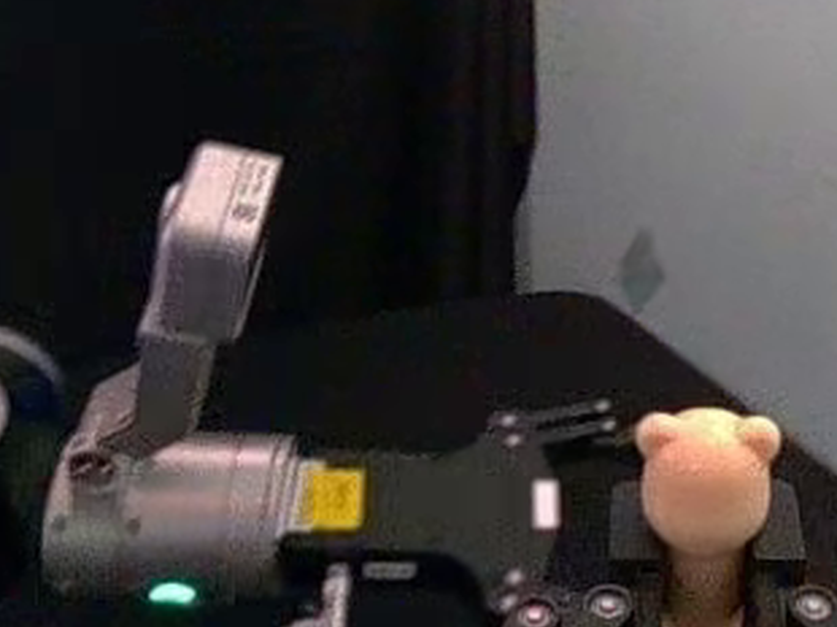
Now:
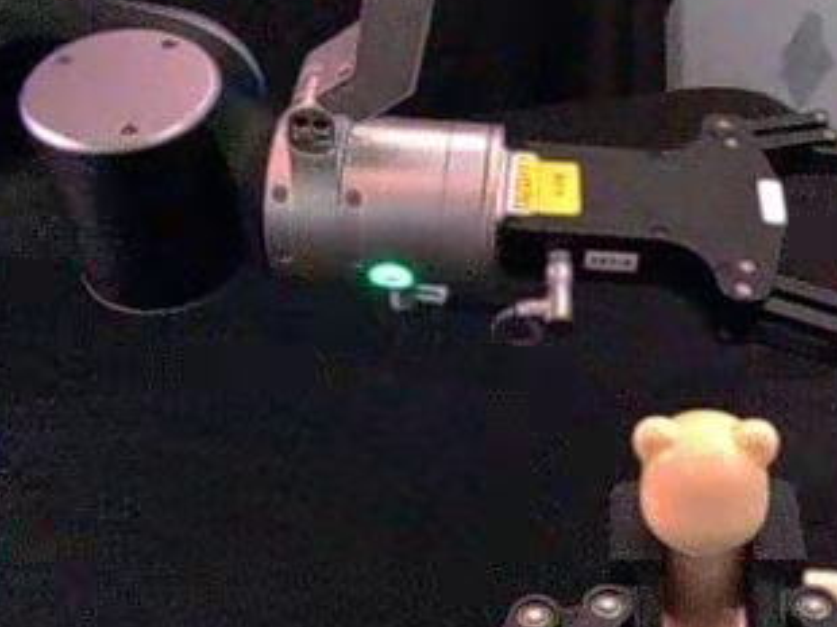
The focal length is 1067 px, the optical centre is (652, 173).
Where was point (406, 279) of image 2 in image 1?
[188, 596]
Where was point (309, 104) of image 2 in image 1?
[90, 446]
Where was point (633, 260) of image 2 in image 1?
[410, 569]
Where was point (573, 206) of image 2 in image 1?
[355, 518]
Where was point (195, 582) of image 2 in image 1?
out of view
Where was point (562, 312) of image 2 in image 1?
out of view
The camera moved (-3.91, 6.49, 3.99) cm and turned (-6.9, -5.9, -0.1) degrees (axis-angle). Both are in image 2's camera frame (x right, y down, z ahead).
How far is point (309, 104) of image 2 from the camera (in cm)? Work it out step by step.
In image 1: (90, 446)
Lens distortion: small
With the camera's turn undone = (90, 446) rotated by (6.9, 5.9, 0.1) degrees = (234, 302)
Shift in y = 302 − 104 = 198 px
Pixels from centre = 302 − 173 = 129 px
Depth = (focal length × move down − pixels from centre × move ahead) / shift = (1067 × 6.49 − 129 × 3.99) / 198 = (6924.83 − 514.71) / 198 = 6410.12 / 198 = 32.4 cm
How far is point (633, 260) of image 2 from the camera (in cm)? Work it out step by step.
In image 1: (410, 569)
Lens distortion: small
With the camera's turn undone = (410, 569) rotated by (6.9, 5.9, 0.1) degrees = (529, 423)
Shift in y = 423 − 260 = 163 px
Pixels from centre = 423 − 173 = 250 px
Depth = (focal length × move down − pixels from centre × move ahead) / shift = (1067 × 6.49 − 250 × 3.99) / 163 = (6924.83 − 997.5) / 163 = 5927.33 / 163 = 36.4 cm
